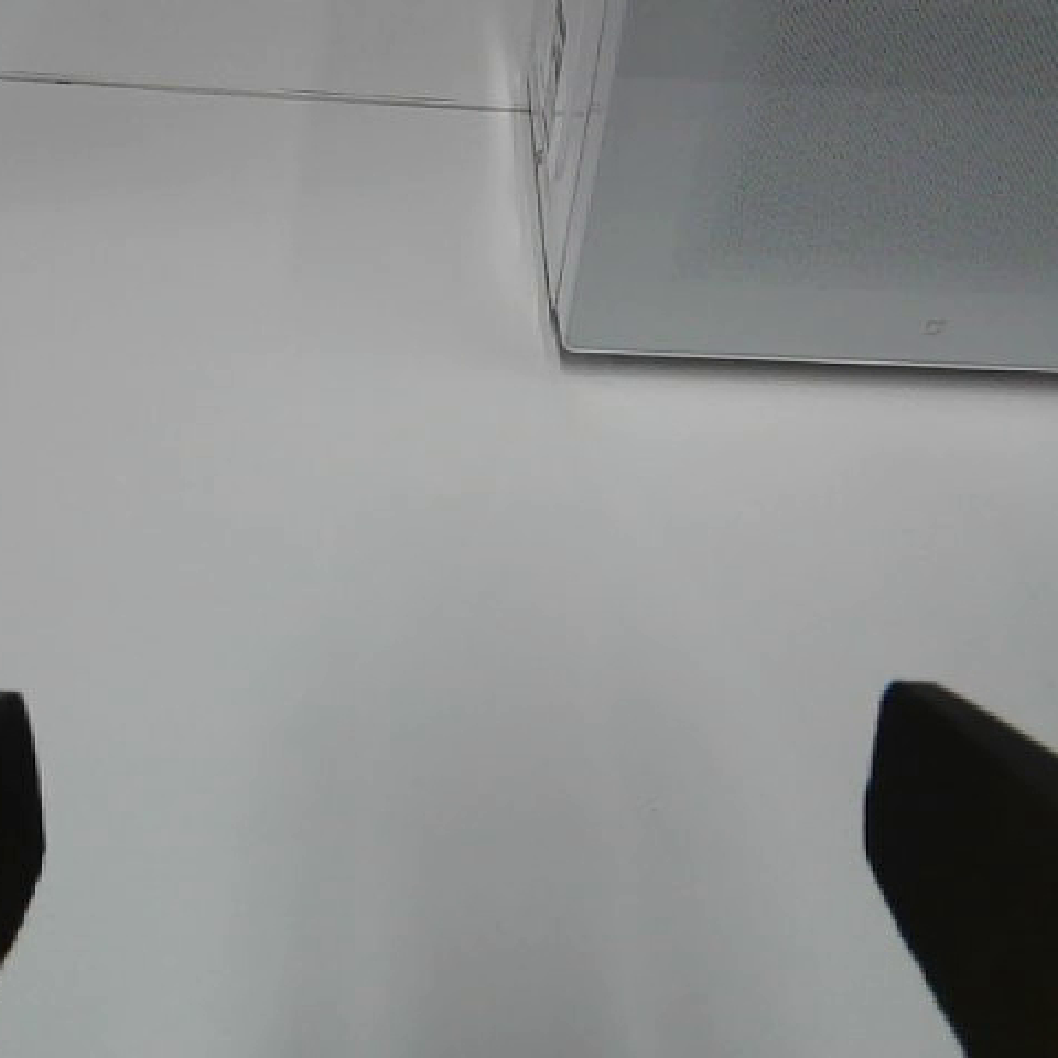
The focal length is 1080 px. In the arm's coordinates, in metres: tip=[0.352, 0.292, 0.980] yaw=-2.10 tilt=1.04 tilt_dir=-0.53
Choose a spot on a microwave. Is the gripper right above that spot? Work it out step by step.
Microwave: pixel (858, 179)
Going straight down, the gripper lands: below the image
Gap right in the image ≈ 0.165 m
Gap up in the image ≈ 0.316 m
Image right, in the arm's axes = (cos(yaw), sin(yaw)) = (cos(-2.10), sin(-2.10)) = (-0.505, -0.863)
Image up, in the arm's axes = (-sin(yaw), cos(yaw)) = (0.863, -0.505)
Move = gap right × image right + gap up × image up = 0.165 × (-0.505, -0.863) + 0.316 × (0.863, -0.505) = (0.189, -0.302) m
Target = tip + move = (0.352, 0.292) + (0.189, -0.302) = (0.541, -0.010) m
Length of the move = √(0.189² + (-0.302)²) = 0.356 m
Lined up (within 0.02 m)? 0.356 ≥ 0.02, so no
